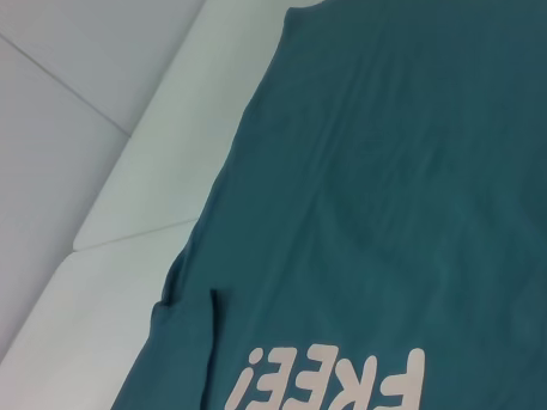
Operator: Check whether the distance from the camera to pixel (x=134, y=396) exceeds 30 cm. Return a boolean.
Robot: True
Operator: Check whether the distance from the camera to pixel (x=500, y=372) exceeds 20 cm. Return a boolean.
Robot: True
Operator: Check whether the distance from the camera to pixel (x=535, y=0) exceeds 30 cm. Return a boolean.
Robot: True
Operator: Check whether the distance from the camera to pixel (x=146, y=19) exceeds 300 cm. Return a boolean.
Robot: False
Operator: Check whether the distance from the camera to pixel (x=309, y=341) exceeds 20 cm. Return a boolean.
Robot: True
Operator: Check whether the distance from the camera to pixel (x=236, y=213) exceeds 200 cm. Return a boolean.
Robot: False
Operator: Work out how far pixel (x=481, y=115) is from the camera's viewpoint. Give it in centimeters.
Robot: Estimated at 52.4 cm.
